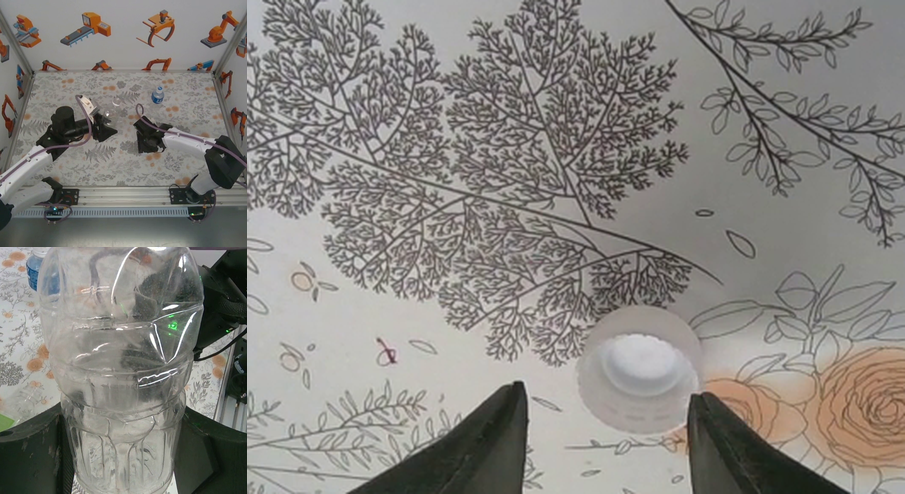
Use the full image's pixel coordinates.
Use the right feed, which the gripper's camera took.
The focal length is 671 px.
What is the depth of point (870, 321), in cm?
15.8
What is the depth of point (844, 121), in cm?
13.6
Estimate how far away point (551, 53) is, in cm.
13.8
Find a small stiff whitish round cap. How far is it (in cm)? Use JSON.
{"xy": [640, 370], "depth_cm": 16.6}
